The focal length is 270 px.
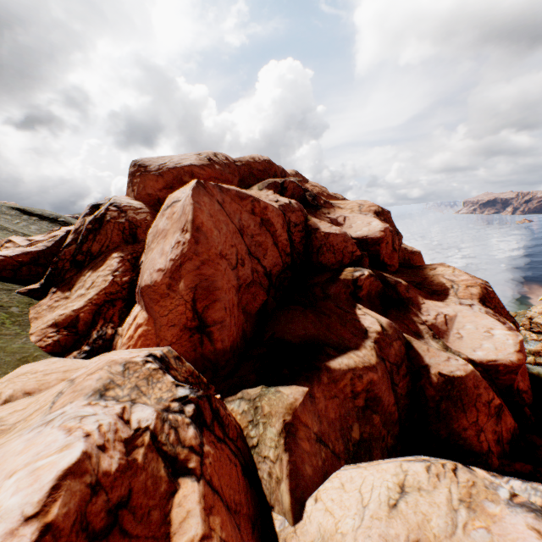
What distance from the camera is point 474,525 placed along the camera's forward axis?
6.35m

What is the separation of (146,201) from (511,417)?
37624 millimetres

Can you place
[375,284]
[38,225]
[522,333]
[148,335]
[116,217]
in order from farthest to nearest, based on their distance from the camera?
[38,225] → [522,333] → [116,217] → [375,284] → [148,335]

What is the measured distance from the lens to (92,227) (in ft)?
87.4

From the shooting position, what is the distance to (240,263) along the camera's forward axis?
66.7 ft

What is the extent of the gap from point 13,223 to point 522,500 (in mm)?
77002

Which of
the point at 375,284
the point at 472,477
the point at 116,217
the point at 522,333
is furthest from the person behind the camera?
the point at 522,333

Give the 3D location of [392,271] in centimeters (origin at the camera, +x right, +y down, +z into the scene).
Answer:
(1430, 5, 3189)

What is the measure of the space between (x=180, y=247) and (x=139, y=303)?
7208 mm

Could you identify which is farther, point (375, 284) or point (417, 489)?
point (375, 284)

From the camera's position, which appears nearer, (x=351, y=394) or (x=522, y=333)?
(x=351, y=394)

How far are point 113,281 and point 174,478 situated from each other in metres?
20.0

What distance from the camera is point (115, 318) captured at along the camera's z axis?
853 inches

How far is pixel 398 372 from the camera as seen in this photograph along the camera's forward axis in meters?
18.5

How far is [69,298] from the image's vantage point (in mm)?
24141

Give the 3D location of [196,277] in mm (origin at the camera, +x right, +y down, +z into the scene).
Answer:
(-4349, 369, 15727)

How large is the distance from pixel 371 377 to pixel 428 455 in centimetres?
930

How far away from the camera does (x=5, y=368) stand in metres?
17.7

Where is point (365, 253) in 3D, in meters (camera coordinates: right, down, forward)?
(10.39, -1.91, 29.81)

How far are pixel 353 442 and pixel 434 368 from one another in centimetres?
938

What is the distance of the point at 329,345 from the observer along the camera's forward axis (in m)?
16.9

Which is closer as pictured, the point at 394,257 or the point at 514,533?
the point at 514,533

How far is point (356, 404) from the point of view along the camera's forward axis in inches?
580
